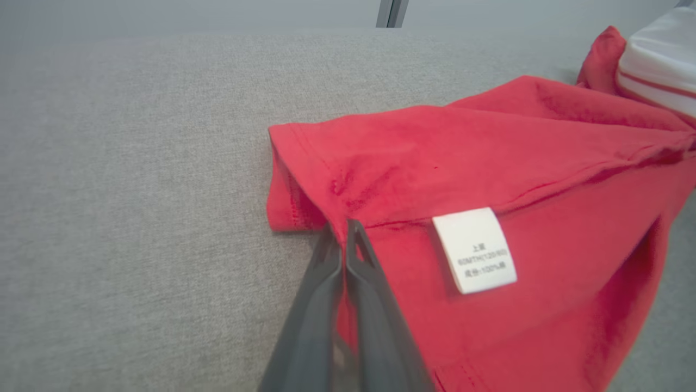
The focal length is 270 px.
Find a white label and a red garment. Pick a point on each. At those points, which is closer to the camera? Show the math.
White label: pixel (470, 232), depth ≈ 11.2 cm
Red garment: pixel (554, 151), depth ≈ 14.6 cm
Depths: 11.2 < 14.6
Closer to the camera: white label
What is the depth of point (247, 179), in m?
0.149
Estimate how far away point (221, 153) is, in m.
0.158
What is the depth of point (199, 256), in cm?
12.3
